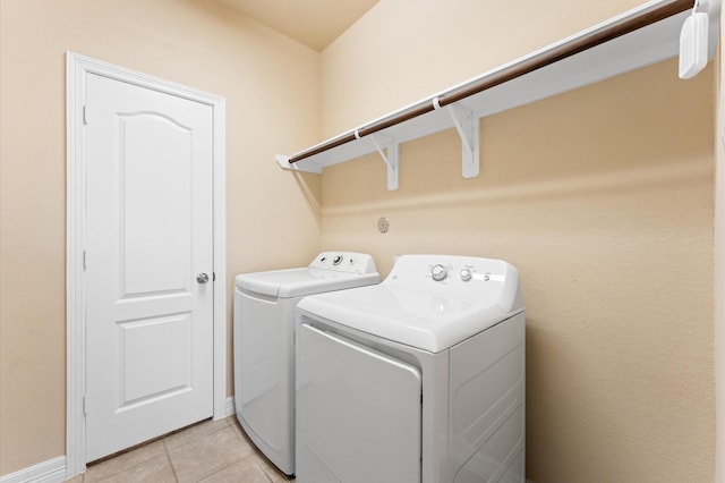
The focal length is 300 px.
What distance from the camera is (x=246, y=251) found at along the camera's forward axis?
6.76ft

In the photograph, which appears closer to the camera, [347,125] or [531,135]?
[531,135]

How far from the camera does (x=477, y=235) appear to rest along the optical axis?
4.83ft

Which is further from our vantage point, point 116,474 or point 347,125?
point 347,125

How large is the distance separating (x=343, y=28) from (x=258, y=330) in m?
2.19

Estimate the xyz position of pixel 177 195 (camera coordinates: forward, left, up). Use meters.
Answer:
(1.80, 1.11, 0.27)

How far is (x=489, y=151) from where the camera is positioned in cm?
143

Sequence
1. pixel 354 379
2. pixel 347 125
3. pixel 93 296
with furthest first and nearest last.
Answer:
pixel 347 125 → pixel 93 296 → pixel 354 379

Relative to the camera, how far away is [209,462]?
1544mm

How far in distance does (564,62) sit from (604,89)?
187mm

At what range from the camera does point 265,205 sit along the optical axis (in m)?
2.17

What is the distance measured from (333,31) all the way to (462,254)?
6.36 feet

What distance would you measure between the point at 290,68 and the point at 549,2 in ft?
5.72

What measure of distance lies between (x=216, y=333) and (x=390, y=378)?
1.48 m

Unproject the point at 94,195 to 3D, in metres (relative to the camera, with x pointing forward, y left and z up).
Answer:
(1.54, 1.37, 0.23)

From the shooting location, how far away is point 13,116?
1349 mm

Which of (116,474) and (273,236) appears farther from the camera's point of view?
(273,236)

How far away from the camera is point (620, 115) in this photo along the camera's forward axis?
1.08 metres

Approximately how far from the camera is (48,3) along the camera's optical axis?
143 centimetres

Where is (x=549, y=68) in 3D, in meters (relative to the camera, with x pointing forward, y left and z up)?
(1.11, -0.69, 0.64)

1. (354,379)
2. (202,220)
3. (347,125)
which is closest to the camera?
(354,379)

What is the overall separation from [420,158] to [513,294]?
92 centimetres

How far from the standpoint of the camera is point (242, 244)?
6.72 feet
